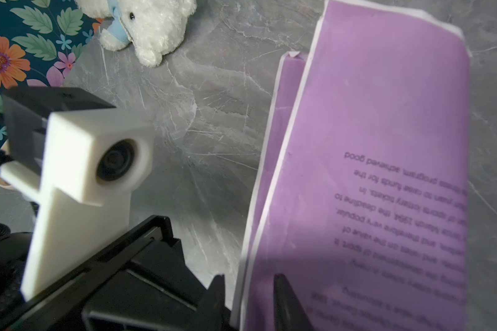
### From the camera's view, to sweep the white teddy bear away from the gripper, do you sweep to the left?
yes

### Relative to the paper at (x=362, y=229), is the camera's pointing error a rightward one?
no

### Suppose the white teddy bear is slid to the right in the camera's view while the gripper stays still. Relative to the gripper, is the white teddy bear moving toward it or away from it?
toward it

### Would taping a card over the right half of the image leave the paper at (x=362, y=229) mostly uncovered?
no

